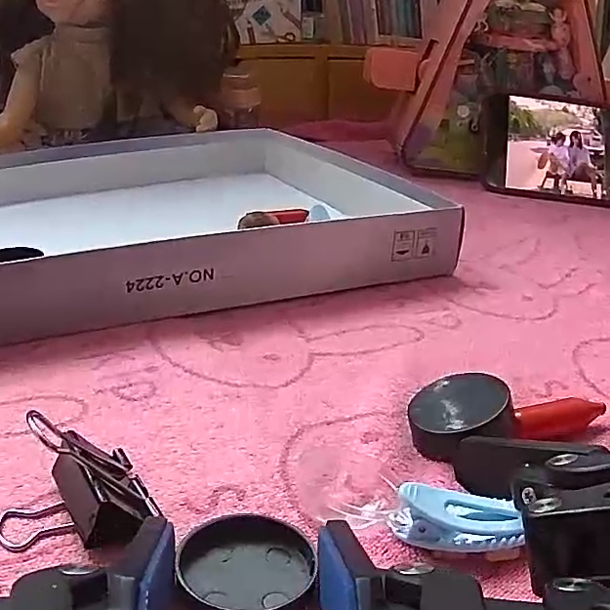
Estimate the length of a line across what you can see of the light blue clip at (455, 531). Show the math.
Actual size ~ 1.6 cm
Endpoints: (451, 554), (463, 491)
Apparent size = sqrt((463 - 451)**2 + (554 - 491)**2) = 64 px
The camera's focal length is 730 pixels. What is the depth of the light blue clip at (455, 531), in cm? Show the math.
Distance from the camera = focal length * actual size / apparent size = 730 * 1.6 / 64 = 18.2 cm
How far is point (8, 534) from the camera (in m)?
0.182
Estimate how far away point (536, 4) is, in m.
0.497
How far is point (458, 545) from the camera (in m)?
0.172
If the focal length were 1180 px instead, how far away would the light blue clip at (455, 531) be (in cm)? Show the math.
Distance from the camera = focal length * actual size / apparent size = 1180 * 1.6 / 64 = 29.5 cm
